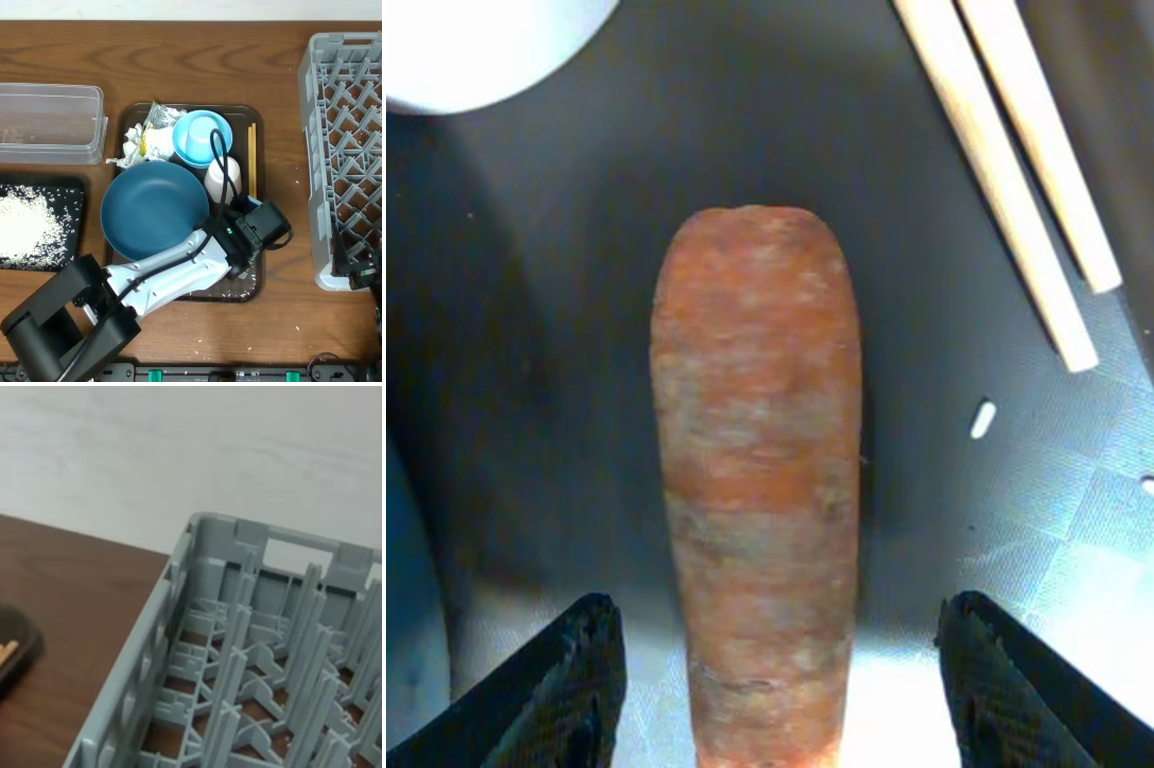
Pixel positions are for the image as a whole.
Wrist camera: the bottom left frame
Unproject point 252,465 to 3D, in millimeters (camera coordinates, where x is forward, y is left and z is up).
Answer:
(575, -65, 118)

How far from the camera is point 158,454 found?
58.9cm

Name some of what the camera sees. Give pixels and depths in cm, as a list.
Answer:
- plain off-white wall (133, 407): 57.5 cm

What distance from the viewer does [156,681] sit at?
339mm

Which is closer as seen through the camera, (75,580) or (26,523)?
(75,580)

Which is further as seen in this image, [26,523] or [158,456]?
[26,523]

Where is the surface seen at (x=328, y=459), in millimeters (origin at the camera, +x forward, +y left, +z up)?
(558, -140, 120)

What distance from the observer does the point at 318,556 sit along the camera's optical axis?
0.605 m

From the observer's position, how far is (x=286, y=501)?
1.912ft

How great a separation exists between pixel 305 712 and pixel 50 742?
0.166m

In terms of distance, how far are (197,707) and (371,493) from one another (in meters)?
0.329

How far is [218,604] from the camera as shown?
48.3cm

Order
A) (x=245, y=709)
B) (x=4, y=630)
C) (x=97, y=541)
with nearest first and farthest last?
1. (x=245, y=709)
2. (x=4, y=630)
3. (x=97, y=541)

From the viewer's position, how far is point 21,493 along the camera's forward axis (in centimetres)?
63.7

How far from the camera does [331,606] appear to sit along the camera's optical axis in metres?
0.475

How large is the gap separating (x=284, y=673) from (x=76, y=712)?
0.170 metres

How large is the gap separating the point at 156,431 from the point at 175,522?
0.102m

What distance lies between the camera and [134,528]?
0.628 m
